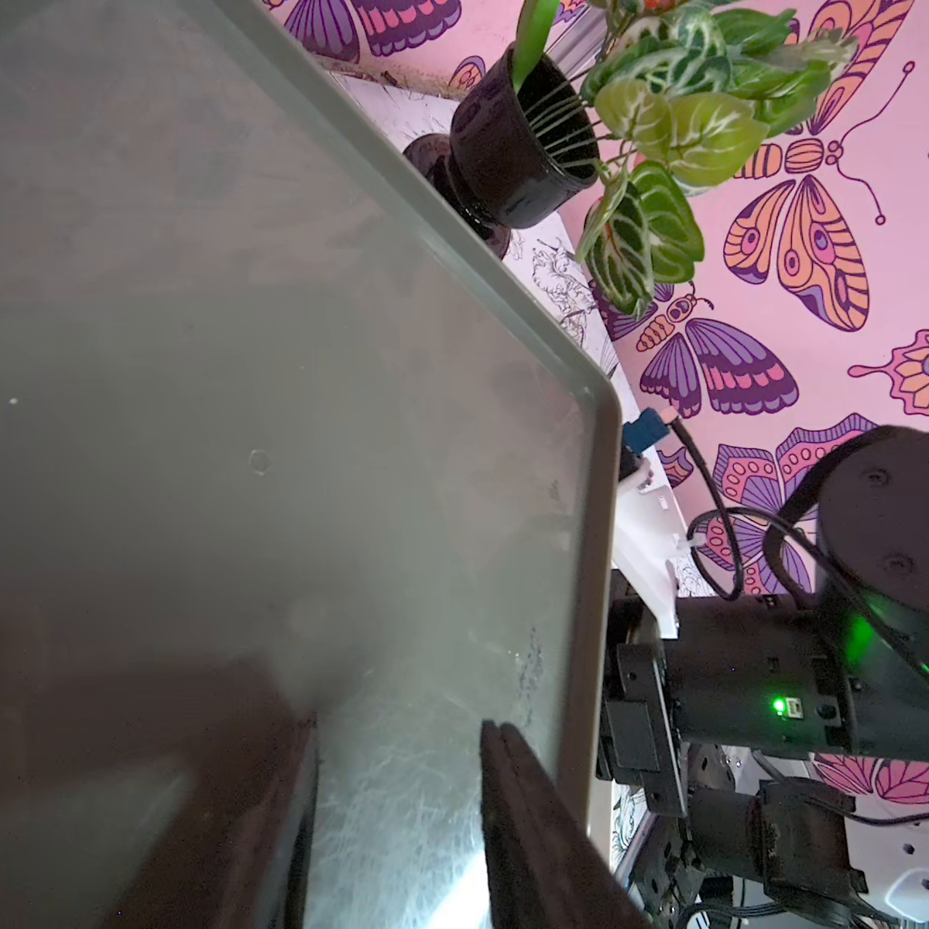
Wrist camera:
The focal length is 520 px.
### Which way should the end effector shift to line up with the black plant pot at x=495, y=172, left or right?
right

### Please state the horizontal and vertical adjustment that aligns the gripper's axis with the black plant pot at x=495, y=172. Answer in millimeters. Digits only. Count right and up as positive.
58, 89

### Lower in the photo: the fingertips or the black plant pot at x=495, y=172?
the fingertips

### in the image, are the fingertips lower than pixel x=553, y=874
no

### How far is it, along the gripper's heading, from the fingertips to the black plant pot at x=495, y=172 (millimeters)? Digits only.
304

